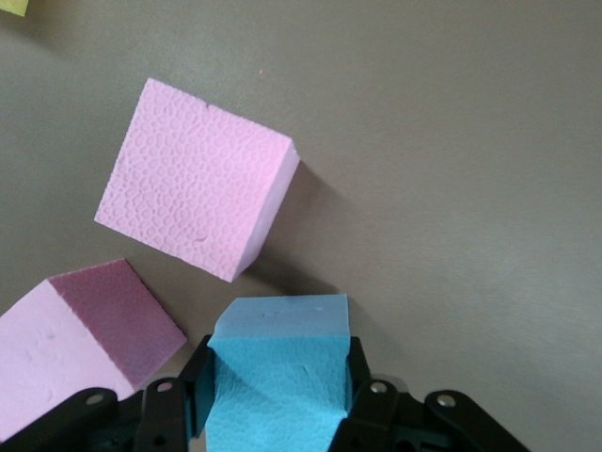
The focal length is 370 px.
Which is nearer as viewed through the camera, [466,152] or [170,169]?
[170,169]

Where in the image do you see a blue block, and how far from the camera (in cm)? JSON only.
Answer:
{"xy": [277, 377], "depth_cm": 13.5}

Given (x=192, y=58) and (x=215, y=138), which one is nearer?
(x=215, y=138)

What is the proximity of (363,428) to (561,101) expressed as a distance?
0.192 m

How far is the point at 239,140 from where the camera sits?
137 millimetres

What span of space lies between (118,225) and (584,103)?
0.231m

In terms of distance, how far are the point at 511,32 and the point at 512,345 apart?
16.5 centimetres

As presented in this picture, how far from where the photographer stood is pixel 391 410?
0.103 metres

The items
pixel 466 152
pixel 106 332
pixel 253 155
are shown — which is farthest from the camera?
pixel 466 152

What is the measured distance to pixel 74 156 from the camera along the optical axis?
207 millimetres

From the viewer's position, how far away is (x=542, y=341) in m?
0.197

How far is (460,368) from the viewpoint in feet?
0.659

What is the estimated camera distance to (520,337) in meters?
0.197

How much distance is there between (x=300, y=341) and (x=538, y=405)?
15.6cm

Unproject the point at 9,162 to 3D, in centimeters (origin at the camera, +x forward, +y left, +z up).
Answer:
(21.0, 17.1, 3.9)

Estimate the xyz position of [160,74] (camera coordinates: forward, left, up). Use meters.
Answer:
(0.200, 0.079, 0.086)

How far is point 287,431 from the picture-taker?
135 mm

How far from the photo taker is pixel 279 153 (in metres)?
0.137
